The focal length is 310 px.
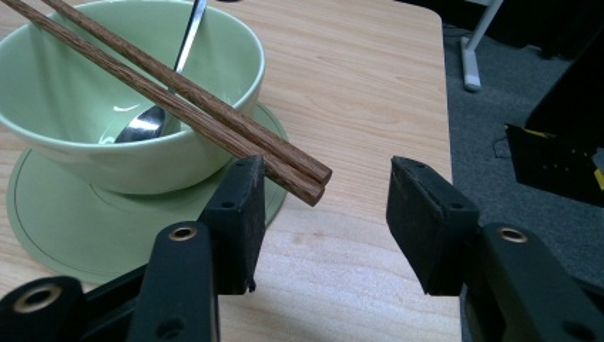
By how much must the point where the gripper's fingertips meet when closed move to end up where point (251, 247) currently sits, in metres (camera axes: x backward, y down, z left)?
(0.034, 0.013, 0.021)

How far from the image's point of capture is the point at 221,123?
4.27 inches

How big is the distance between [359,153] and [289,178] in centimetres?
13.0

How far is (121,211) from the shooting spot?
16.5 cm

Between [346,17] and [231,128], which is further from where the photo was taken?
[346,17]

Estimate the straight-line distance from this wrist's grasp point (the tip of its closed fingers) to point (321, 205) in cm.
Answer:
7.5

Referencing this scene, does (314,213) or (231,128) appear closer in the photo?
(231,128)

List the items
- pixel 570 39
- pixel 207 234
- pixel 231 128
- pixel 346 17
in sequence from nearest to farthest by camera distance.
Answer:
pixel 207 234
pixel 231 128
pixel 346 17
pixel 570 39

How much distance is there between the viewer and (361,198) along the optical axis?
0.633 feet

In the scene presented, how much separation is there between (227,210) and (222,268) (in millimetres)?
16

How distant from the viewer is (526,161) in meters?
1.137

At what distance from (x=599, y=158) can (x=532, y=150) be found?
12.34 inches

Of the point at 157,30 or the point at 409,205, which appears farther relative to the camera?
the point at 157,30

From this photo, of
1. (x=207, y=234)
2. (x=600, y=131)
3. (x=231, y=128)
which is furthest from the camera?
(x=600, y=131)

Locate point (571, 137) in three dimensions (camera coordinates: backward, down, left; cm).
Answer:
(-110.7, -12.0, -97.5)

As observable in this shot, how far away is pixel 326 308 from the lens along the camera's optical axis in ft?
0.490

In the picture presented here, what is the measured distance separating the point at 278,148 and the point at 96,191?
129 mm

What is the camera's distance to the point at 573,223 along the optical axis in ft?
3.310

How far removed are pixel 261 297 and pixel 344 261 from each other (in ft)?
0.154

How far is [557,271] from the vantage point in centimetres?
5.5

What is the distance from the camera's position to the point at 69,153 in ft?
0.363

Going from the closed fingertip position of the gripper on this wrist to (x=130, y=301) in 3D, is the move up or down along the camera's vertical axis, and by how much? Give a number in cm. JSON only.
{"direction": "down", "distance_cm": 2.0}

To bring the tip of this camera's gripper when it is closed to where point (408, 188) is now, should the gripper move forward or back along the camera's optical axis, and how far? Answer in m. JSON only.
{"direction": "back", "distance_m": 0.026}

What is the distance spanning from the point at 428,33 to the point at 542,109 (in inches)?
44.25

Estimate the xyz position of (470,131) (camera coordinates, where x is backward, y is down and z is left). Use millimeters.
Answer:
(-1241, -157, -682)

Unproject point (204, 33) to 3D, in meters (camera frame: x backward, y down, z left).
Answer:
(-0.188, -0.084, 0.059)

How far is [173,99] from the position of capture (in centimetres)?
11.2
